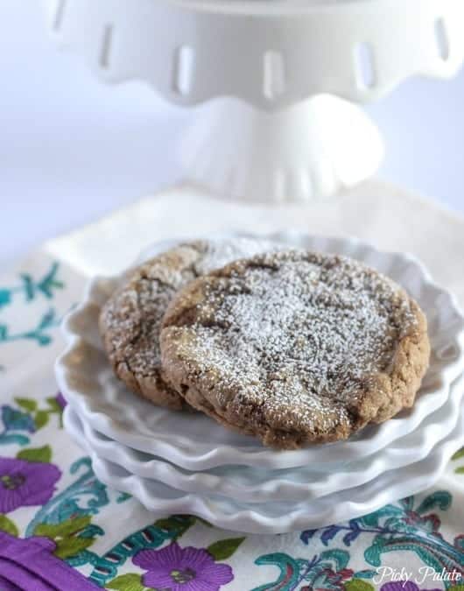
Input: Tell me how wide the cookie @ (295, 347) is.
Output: Roughly 9.9 cm.
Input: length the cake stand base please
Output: That's around 10.2 cm.
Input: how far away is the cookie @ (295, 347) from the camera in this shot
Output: Maybe 52.4 cm.
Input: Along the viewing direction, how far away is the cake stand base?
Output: 71.6 cm from the camera.
